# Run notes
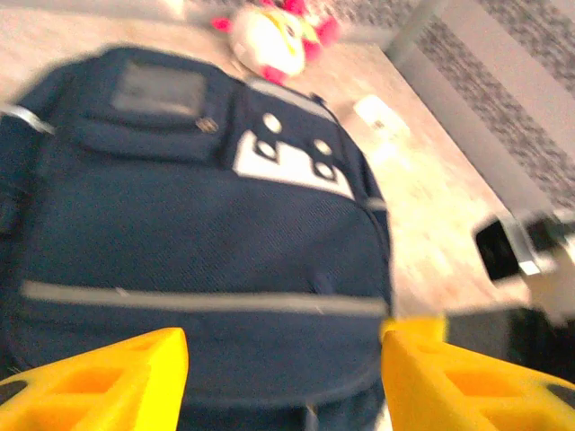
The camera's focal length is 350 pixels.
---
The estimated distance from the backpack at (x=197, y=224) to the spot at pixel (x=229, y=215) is 2.3 cm.
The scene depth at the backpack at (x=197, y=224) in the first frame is 24.6 cm.
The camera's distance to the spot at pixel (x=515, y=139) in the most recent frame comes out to 68.0 cm.
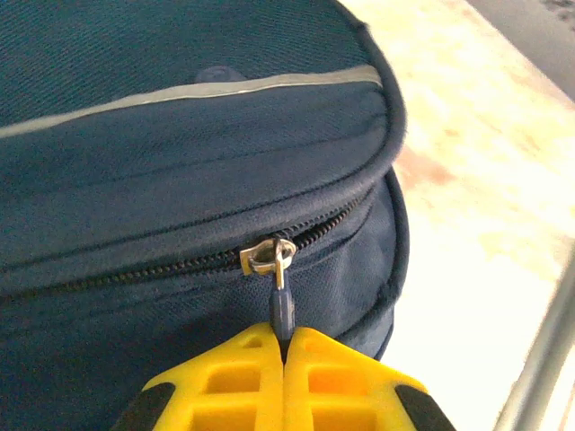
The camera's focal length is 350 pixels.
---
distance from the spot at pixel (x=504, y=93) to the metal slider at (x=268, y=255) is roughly 49.5 cm
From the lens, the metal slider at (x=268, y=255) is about 9.4 cm away.
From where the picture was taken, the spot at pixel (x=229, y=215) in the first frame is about 25.4 cm away.
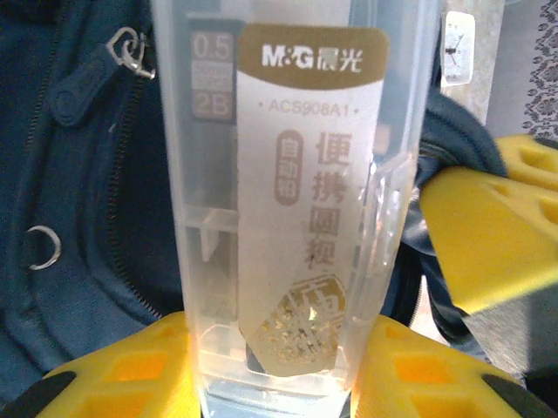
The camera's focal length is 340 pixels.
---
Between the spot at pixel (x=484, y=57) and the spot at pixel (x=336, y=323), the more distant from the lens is the spot at pixel (x=484, y=57).
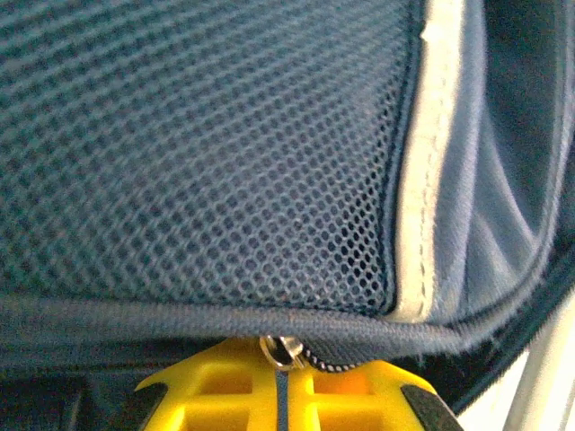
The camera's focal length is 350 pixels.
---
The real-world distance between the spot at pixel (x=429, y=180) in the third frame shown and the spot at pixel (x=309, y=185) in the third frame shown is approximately 5.7 cm.
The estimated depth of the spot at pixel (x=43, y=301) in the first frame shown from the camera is 20.4 cm.
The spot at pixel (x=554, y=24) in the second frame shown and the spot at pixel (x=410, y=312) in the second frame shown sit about 55.5 cm from each other.
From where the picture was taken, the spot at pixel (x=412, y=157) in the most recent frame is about 8.0 cm away.
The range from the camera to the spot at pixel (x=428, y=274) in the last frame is 7.4 cm.
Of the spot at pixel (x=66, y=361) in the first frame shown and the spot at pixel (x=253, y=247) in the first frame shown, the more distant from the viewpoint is the spot at pixel (x=253, y=247) in the first frame shown.
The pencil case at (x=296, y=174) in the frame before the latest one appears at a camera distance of 6.1 cm.
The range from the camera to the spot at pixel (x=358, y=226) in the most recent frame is 7.3 cm.
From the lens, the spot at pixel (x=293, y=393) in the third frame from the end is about 6.1 cm away.
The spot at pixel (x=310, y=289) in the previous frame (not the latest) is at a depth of 7.0 cm.
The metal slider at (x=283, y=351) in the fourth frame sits 6.8 cm from the camera.
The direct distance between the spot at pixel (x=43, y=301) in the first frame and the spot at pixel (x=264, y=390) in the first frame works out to 13.8 cm.
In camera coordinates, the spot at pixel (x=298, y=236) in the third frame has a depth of 6.6 cm.
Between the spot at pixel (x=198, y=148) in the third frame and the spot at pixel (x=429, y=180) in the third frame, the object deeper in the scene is the spot at pixel (x=429, y=180) in the third frame.
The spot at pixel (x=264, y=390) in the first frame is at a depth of 19.8 cm.
